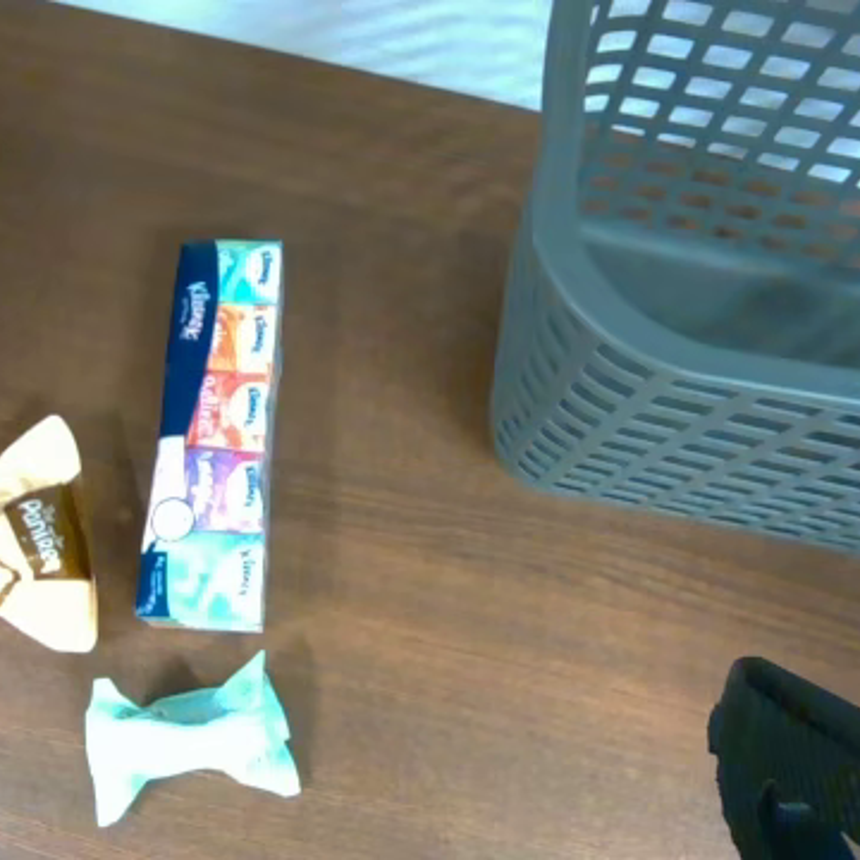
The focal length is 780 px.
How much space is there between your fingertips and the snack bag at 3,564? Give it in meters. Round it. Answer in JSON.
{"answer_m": 0.42}
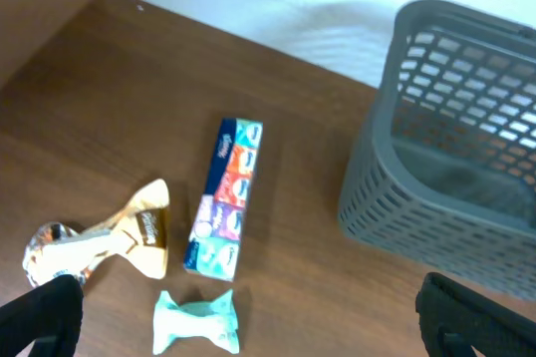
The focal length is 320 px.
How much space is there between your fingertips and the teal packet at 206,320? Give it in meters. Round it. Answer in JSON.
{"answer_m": 0.38}
